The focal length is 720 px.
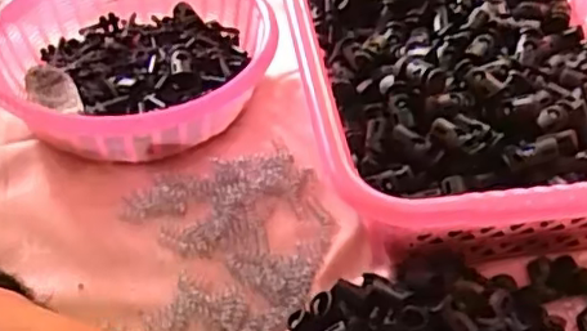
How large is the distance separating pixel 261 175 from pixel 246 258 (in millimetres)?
54

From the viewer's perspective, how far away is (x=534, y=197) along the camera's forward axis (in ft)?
0.976

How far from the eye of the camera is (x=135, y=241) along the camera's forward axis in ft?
1.239

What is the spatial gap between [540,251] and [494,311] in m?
0.058

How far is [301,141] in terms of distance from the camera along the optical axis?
16.78 inches

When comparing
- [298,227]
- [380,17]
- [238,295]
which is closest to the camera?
[238,295]

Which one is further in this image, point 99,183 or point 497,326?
point 99,183

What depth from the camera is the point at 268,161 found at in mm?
411

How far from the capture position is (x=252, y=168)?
0.408 m

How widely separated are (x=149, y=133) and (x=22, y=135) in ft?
0.320

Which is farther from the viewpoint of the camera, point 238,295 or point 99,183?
point 99,183

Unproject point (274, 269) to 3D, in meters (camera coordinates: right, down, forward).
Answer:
(-0.009, 0.051, 0.360)

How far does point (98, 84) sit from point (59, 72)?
0.024 meters

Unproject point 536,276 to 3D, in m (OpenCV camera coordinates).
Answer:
(0.117, 0.053, 0.350)

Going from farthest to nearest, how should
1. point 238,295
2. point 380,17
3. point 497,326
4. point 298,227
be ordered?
point 380,17 → point 298,227 → point 238,295 → point 497,326

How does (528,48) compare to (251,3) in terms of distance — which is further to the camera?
(251,3)

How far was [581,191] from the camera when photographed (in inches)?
11.84

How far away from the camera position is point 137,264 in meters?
0.367

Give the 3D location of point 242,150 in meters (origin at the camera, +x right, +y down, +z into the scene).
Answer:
(-0.030, -0.009, 0.432)

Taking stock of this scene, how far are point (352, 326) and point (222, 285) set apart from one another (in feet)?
0.229

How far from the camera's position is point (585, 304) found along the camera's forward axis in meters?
0.344

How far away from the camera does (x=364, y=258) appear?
1.189 ft

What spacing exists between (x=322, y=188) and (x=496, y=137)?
3.97 inches
